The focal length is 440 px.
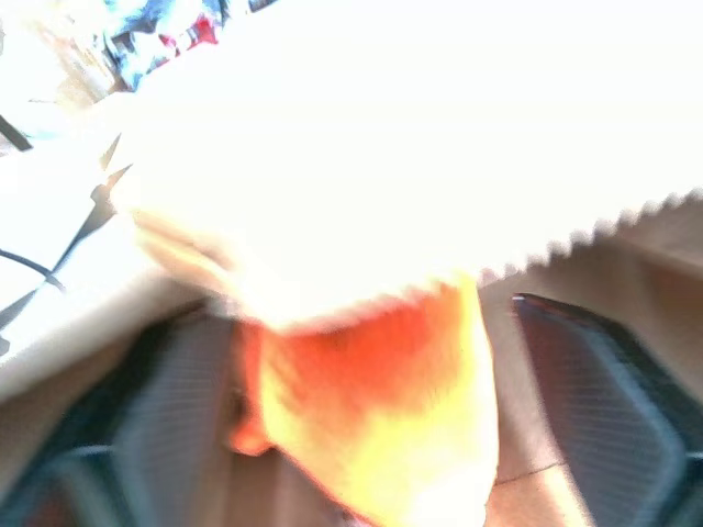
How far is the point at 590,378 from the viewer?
76 millimetres

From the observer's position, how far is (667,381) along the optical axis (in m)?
0.06

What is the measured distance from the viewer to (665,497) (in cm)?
6.1

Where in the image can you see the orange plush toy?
(372, 406)

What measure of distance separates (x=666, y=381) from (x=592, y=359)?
0.01 m

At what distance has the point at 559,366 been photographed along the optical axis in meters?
0.09

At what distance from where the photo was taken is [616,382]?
0.228 ft

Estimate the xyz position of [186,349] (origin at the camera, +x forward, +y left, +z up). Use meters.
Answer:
(0.075, 0.028, -0.015)

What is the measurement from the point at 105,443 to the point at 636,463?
77 millimetres

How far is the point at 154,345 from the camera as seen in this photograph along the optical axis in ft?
0.23

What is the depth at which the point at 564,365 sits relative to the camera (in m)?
0.08

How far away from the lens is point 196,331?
75mm

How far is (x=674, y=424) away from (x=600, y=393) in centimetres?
1.5

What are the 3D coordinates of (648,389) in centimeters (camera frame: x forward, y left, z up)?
(6.4, -4.5, -1.9)
